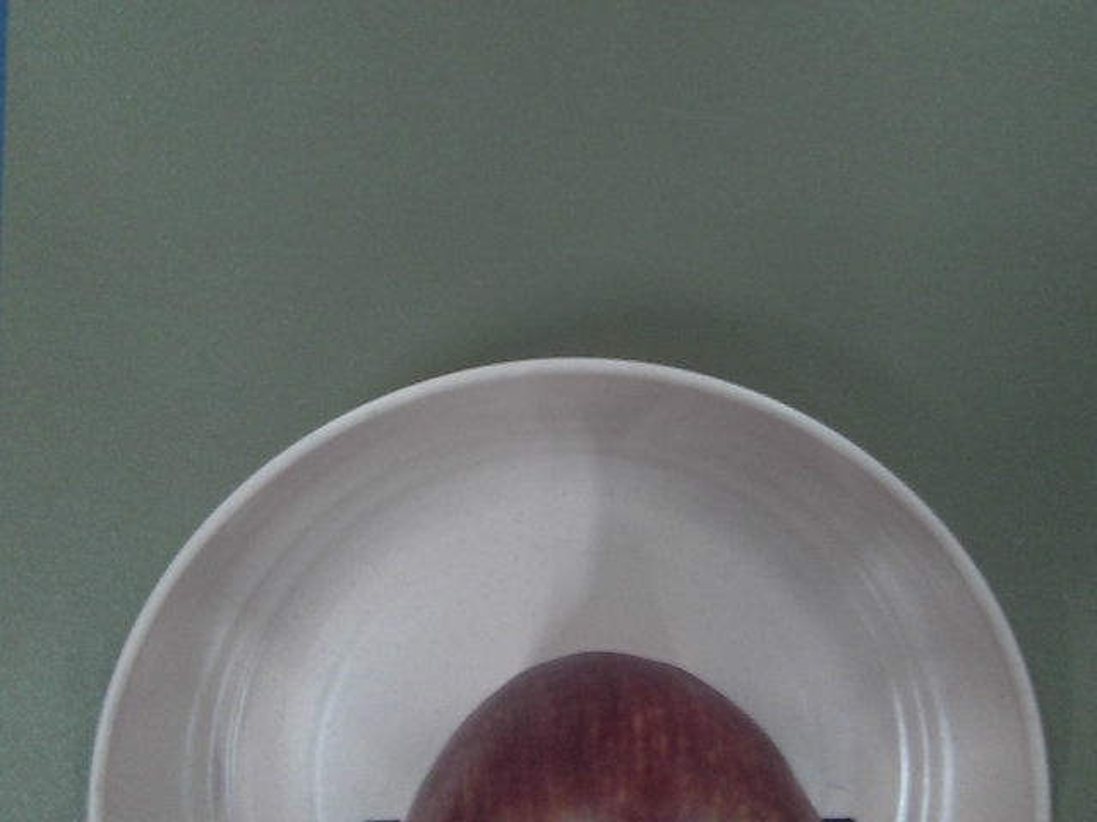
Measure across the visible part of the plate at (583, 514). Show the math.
Real span: about 17.2 cm
Opposite edges: (155, 590), (988, 590)
Span in pixels = 988 - 155 = 833 px
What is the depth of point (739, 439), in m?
0.171
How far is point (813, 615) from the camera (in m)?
0.186
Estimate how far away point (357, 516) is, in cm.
17.9
